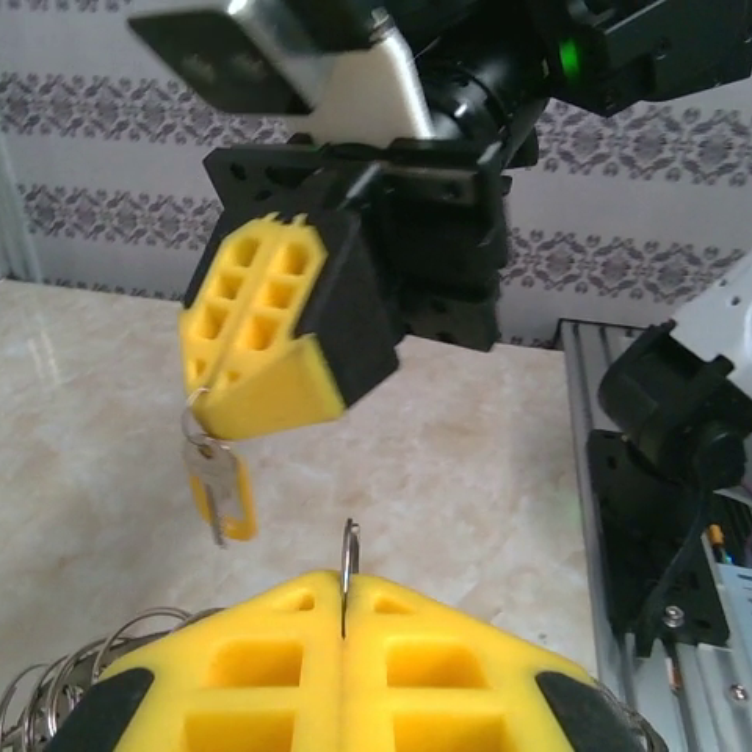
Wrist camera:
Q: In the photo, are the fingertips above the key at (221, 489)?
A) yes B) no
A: B
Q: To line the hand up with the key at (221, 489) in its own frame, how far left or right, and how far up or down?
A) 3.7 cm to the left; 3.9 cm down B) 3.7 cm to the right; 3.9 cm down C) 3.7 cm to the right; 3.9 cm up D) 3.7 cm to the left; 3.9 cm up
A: A
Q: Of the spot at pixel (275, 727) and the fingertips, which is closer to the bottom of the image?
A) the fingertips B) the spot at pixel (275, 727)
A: B
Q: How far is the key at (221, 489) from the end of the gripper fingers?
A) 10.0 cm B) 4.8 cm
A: A
